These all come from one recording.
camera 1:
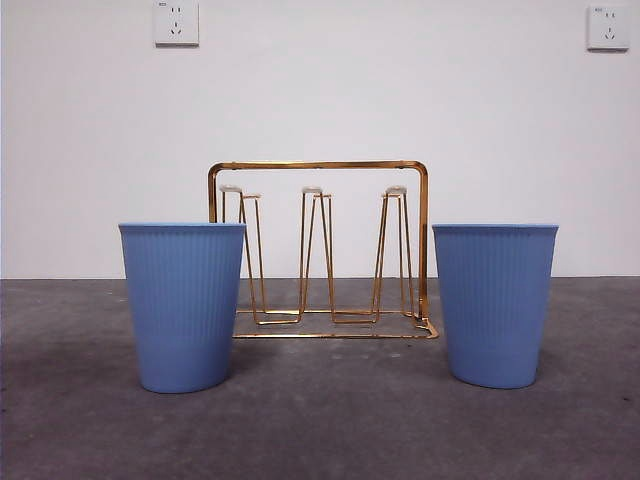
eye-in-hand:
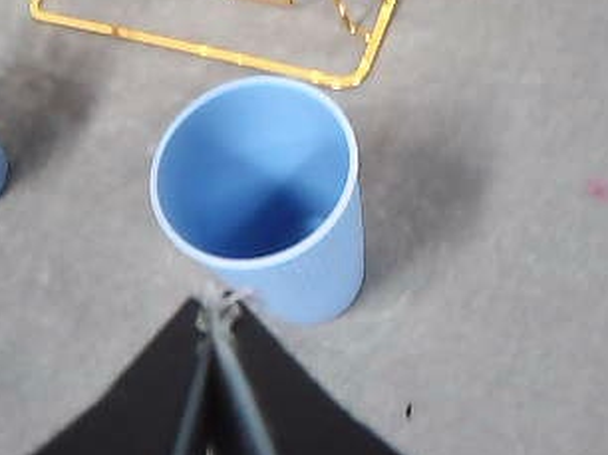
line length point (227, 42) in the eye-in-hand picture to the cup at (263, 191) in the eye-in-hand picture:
12.9 cm.
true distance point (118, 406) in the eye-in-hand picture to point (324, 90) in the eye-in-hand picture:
39.6 cm.
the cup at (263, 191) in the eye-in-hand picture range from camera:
41.5 cm.
